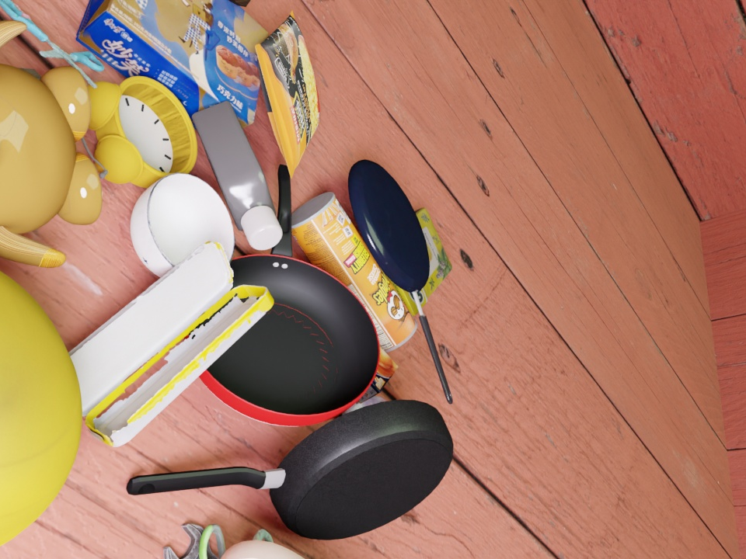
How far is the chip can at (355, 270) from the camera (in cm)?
94.1
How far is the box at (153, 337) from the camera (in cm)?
64.6
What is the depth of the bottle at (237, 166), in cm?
77.0
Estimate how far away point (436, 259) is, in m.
1.077
